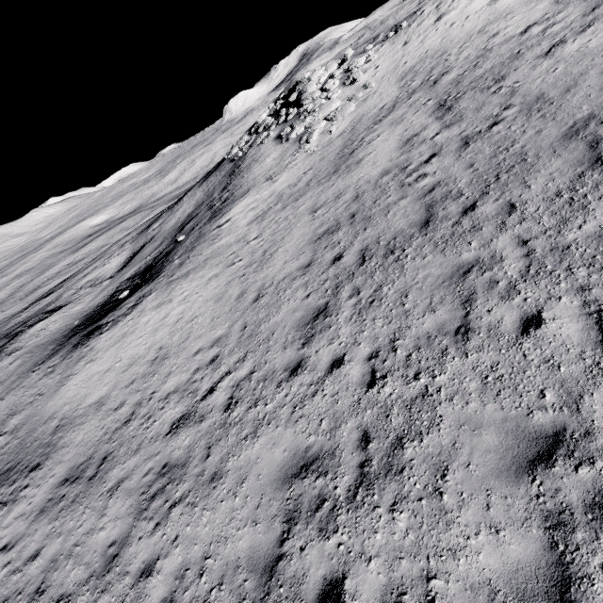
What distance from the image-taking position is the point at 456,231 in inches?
329

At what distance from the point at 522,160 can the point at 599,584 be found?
9.62m

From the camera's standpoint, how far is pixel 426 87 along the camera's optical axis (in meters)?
15.0

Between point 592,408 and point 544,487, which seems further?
point 592,408

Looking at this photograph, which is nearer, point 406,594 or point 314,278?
point 406,594

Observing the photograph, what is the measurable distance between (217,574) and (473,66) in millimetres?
20260

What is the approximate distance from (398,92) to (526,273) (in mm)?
14511

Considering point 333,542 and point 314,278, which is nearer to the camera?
point 333,542

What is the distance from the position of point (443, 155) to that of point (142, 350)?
1397cm

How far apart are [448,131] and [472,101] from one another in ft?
6.22

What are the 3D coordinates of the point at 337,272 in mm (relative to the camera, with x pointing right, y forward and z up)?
(1184, 9844, 938)

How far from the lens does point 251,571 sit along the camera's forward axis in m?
5.35

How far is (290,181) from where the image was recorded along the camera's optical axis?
55.9 feet

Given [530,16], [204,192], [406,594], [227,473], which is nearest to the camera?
[406,594]

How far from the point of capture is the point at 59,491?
905cm

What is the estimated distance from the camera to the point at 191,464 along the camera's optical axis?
25.0 feet

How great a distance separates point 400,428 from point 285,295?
19.3ft

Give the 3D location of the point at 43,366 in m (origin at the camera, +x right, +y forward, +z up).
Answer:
(-13.59, 15.91, -3.40)

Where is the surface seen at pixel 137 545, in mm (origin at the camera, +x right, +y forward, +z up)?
(-3662, 6715, -5445)

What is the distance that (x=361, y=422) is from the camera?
6.25m

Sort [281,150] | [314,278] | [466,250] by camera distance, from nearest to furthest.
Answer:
[466,250] → [314,278] → [281,150]

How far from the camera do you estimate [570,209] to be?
7.04 metres

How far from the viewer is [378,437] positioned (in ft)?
19.3
